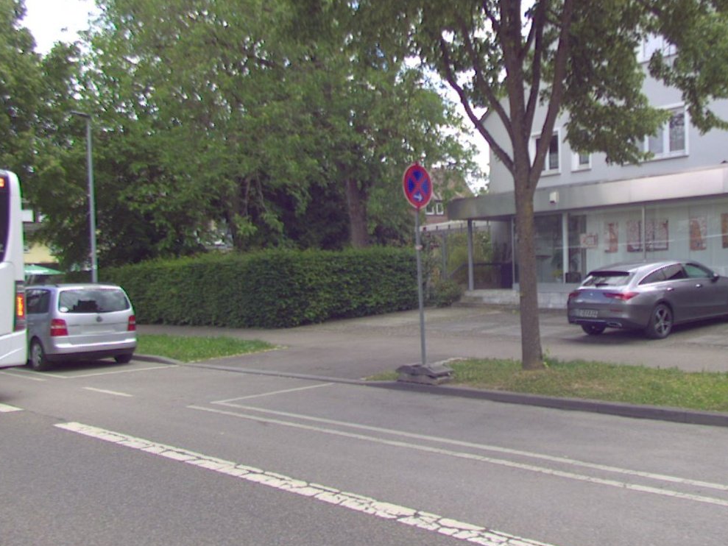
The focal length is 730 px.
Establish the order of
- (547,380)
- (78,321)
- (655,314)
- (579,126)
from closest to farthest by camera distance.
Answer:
(547,380) → (579,126) → (655,314) → (78,321)

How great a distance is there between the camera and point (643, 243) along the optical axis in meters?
18.0

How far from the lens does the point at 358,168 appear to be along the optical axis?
24791 mm

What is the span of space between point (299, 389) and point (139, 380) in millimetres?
3360

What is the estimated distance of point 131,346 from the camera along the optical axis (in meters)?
14.8

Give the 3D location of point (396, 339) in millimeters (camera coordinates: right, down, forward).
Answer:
(746, 1436, 16333)

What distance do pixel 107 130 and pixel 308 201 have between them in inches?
345

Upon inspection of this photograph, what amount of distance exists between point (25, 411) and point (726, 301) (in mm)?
12634

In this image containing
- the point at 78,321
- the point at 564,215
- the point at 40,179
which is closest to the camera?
the point at 40,179

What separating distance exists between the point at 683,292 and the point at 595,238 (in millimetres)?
6345

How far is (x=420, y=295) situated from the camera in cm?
2457

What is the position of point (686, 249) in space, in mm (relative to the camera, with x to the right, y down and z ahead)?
(8010, -554, 17487)

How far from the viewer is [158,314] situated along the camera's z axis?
26.2 m

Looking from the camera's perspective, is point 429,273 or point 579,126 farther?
point 429,273

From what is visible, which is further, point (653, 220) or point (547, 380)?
point (653, 220)

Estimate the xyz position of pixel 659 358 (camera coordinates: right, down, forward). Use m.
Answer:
(4.58, 1.29, 10.94)

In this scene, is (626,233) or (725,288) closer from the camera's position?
(725,288)

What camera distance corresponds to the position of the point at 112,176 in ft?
109

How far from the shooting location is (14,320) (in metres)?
9.59

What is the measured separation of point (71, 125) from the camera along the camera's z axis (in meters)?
28.0

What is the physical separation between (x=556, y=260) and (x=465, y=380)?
12.1 meters

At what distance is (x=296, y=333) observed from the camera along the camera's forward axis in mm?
19588

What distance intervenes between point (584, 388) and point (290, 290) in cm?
1334
